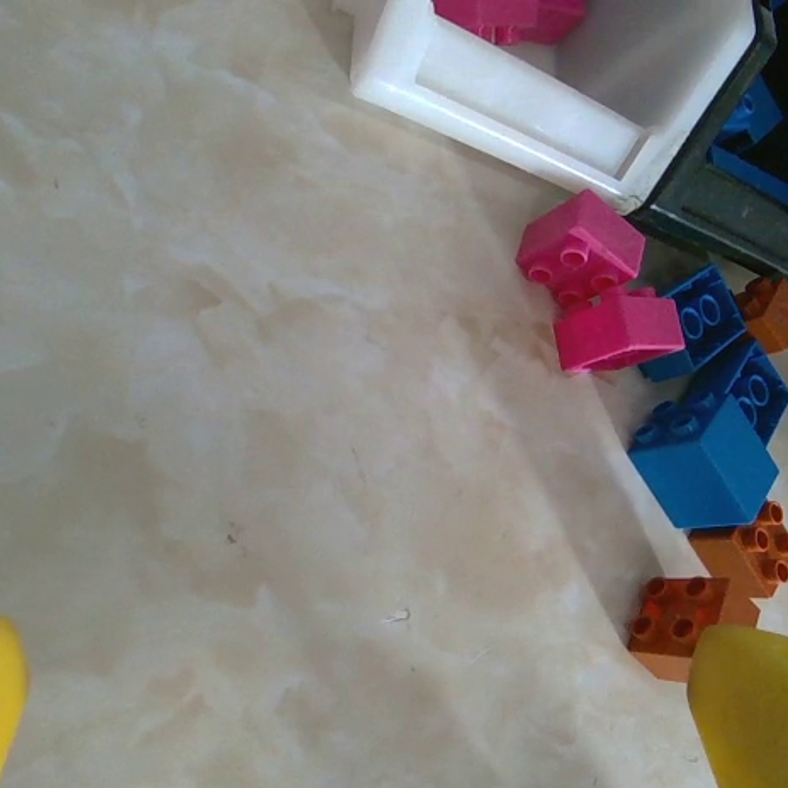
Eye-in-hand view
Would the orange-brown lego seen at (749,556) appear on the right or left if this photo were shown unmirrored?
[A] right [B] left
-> [A] right
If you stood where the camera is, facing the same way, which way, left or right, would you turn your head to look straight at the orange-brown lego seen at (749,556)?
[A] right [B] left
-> [A] right
